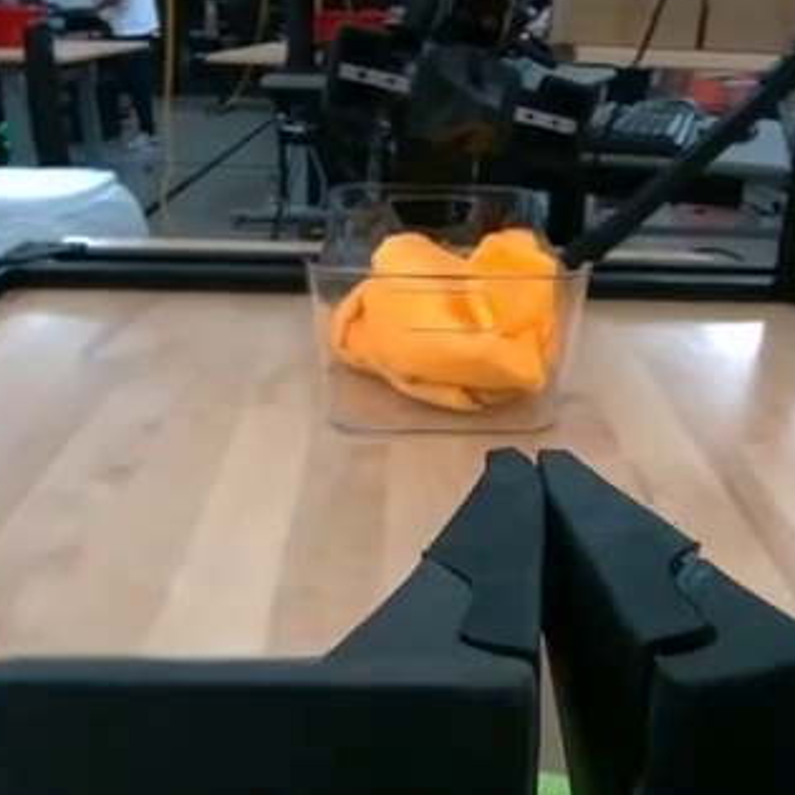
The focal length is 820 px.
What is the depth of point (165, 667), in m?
0.036
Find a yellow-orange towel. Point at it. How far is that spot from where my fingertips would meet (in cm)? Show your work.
Where the fingertips would meet: at (534, 505), depth ≈ 11.0 cm
Yellow-orange towel: at (447, 319), depth ≈ 52.3 cm
Forward = object depth − fingertip depth = 52.3 − 11.0 = 41.3 cm
Right of the fingertips ≈ -1.7 cm
Down from the fingertips ≈ -4.6 cm
Total distance = √(forward² + right² + down²) = √(41.3² + (-1.7)² + (-4.6)²) = 41.6 cm
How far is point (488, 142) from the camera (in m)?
0.559
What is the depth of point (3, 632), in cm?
33.5
